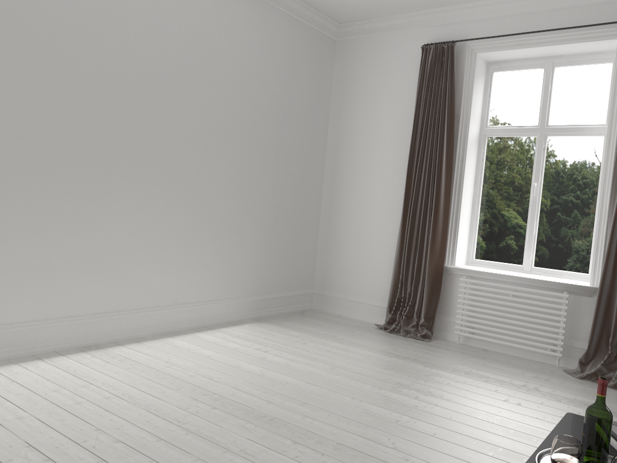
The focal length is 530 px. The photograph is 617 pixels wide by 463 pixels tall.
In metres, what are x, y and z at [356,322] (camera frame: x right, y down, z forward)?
(0.48, 0.90, 5.31)

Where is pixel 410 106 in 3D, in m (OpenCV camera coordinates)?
(0.99, -1.21, 5.16)

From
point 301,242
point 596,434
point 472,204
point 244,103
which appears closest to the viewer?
point 596,434

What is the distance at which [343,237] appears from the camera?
18.3ft

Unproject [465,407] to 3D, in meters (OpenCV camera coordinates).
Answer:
(0.92, 1.04, 3.14)

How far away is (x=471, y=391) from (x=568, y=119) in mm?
2636

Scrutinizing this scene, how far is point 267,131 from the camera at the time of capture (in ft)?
16.3

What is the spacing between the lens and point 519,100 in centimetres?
490

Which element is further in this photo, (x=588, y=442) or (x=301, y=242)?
(x=301, y=242)

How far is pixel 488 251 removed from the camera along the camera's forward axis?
5041 millimetres

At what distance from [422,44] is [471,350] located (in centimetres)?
286

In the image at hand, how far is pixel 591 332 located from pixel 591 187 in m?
1.26

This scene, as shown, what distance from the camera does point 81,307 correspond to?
12.0ft

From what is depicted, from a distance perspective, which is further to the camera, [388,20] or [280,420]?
[388,20]

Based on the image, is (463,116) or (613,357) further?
(463,116)

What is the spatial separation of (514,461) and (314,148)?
376cm

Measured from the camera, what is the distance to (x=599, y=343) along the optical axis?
406cm

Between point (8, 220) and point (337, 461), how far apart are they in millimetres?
2375

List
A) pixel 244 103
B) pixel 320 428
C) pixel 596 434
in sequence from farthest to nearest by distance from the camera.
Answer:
pixel 244 103, pixel 320 428, pixel 596 434

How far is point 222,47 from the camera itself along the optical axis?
4.43 m

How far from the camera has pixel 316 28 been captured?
538 cm

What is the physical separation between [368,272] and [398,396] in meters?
2.25

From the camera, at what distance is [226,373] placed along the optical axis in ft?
11.1
